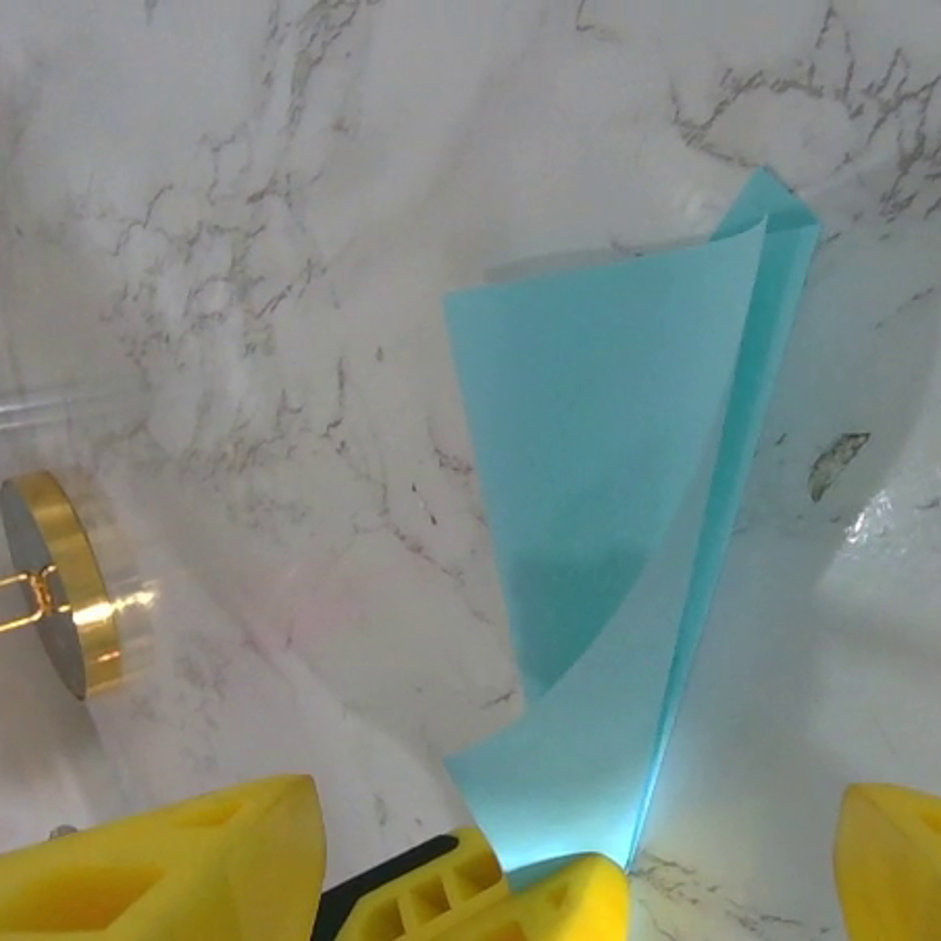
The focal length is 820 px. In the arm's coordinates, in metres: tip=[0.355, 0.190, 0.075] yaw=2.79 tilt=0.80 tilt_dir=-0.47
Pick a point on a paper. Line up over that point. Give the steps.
Paper: pixel (615, 379)
Where the gripper would land: (855, 639)
Gap right in the image ≈ -0.047 m
Gap up in the image ≈ 0.037 m
Image right, in the arm's axes = (cos(yaw), sin(yaw)) = (cos(2.79), sin(2.79)) = (-0.939, 0.344)
Image up, in the arm's axes = (-sin(yaw), cos(yaw)) = (-0.344, -0.939)
Move = gap right * image right + gap up * image up = -0.047 * (-0.939, 0.344) + 0.037 * (-0.344, -0.939) = (0.031, -0.051) m
Goal = tip + move = (0.355, 0.190) + (0.031, -0.051) = (0.386, 0.139) m
Length of the move = sqrt(0.031^2 + (-0.051)^2) = 0.060 m
Lined up already (within 0.02 m)? 0.060 >= 0.02, so no
